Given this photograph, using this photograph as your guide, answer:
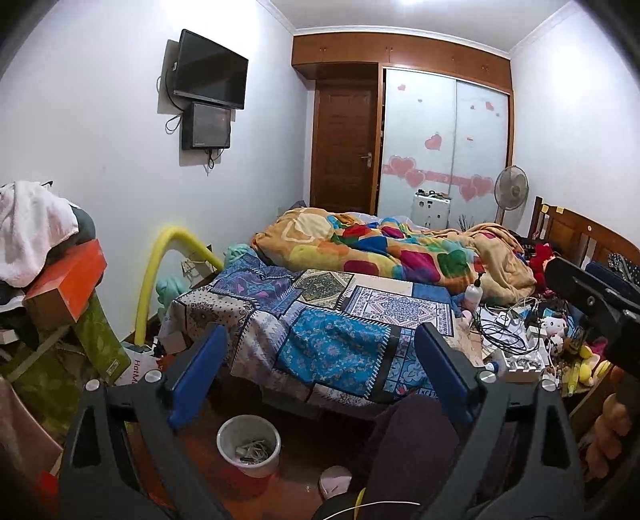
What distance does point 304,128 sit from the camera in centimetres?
299.9

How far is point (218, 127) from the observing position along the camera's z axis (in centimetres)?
132.6

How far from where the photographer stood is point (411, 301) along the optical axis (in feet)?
2.464

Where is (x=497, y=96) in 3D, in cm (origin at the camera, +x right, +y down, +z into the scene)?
(196.7, -179.2, 173.0)

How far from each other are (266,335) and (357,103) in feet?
10.221

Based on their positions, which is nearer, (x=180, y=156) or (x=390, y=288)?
(x=390, y=288)

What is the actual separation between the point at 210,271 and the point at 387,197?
6.192 feet

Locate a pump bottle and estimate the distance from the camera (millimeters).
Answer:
(474, 292), 781 millimeters

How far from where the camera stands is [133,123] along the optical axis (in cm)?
78.9

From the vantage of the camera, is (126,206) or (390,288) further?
(126,206)

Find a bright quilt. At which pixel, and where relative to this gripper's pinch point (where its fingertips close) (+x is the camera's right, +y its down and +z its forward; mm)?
[380, 252], offset (253, -58, 886)

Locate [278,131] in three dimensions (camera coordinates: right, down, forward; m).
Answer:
(-0.441, -1.319, 2.294)

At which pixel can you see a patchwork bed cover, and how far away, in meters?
(332, 320), 0.653 meters

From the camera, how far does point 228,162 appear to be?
1.643 meters

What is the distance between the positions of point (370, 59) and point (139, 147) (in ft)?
7.868

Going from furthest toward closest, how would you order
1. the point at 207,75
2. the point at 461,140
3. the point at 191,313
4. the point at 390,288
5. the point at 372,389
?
the point at 461,140, the point at 207,75, the point at 390,288, the point at 191,313, the point at 372,389

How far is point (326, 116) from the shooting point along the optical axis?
9.502ft

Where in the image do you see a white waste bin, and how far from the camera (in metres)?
[248,444], 0.635 metres

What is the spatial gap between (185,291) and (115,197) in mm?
578

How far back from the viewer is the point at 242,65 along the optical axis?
131.6 cm

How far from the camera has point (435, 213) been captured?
2.076 metres
